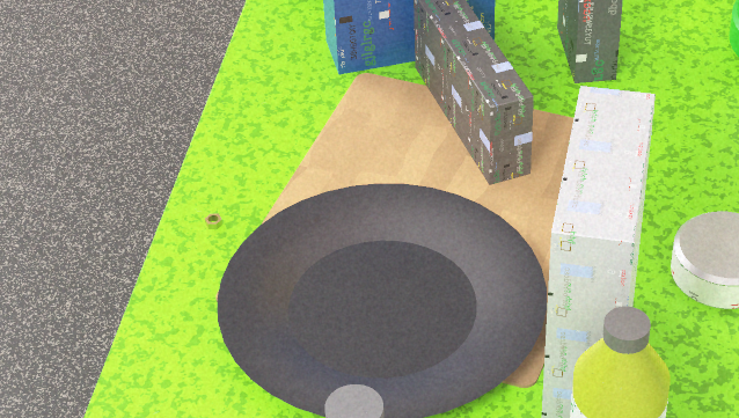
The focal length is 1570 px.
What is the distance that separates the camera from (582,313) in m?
1.061

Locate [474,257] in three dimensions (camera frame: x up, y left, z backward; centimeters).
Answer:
(-4.0, -8.6, -128.5)

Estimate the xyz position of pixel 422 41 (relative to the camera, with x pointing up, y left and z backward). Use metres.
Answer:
(0.154, -0.048, -1.439)

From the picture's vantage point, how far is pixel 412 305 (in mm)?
1255

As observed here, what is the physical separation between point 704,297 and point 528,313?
14.3cm

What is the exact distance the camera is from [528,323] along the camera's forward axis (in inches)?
47.97

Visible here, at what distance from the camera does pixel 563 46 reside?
150.2 cm

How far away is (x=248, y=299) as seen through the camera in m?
1.255

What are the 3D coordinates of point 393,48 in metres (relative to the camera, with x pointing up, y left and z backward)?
(0.152, -0.022, -1.480)

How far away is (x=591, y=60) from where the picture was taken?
56.95 inches

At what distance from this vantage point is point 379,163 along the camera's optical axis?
1.387 meters

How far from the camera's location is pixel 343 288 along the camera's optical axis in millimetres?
1271

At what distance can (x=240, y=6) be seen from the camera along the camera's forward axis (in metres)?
2.770
